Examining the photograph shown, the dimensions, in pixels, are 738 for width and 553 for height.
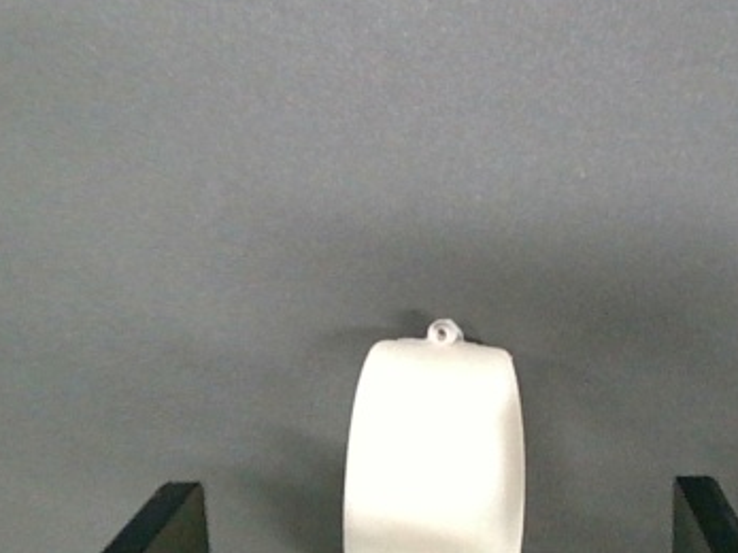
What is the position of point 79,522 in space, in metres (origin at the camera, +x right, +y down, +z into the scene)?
(-0.072, 0.062, 0.225)

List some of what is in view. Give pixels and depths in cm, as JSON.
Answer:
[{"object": "bun", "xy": [432, 481], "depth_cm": 17.0}]

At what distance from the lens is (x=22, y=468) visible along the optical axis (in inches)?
8.81

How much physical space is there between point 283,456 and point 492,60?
0.108 metres

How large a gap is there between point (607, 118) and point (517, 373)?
64 mm

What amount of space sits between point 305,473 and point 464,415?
56mm

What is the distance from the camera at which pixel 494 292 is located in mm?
191

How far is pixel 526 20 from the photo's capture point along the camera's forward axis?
6.84 inches

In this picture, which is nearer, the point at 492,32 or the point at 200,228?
the point at 492,32

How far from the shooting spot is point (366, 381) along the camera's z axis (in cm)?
17.9

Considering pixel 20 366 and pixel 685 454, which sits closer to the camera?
pixel 685 454

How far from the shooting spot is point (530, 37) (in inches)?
6.87

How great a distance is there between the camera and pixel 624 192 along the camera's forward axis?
0.179 m

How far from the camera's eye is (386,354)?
0.601 feet

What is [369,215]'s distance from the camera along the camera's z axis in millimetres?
191

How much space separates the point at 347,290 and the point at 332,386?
0.024 metres

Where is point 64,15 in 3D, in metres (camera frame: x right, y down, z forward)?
(-0.067, -0.058, 0.192)
